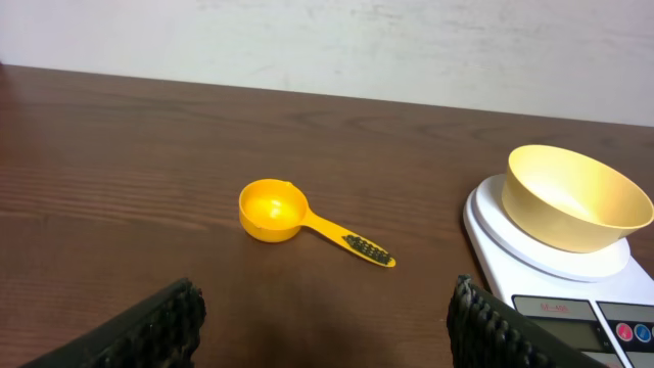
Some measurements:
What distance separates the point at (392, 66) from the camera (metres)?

Approximately 0.570 metres

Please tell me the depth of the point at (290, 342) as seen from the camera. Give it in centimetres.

Approximately 24.1 centimetres

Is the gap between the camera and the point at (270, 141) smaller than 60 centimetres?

Yep

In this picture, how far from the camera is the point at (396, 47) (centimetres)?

Approximately 55.2 centimetres

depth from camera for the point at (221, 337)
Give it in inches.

Approximately 9.4 inches

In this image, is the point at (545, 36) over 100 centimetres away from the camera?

Nope

